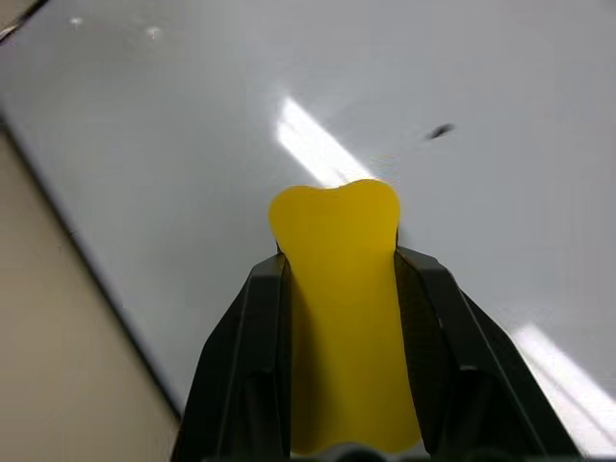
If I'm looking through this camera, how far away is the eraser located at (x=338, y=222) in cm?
9.7 cm
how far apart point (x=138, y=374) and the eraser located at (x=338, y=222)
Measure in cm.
8.9 cm
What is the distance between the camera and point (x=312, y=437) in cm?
8.4 cm
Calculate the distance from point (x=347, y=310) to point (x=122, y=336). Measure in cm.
9.1 cm
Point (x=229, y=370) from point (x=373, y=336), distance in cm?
3.7 cm
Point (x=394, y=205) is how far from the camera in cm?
10.2 cm
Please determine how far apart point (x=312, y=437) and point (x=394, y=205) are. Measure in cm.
6.0 cm
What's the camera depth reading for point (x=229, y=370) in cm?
6.3 cm
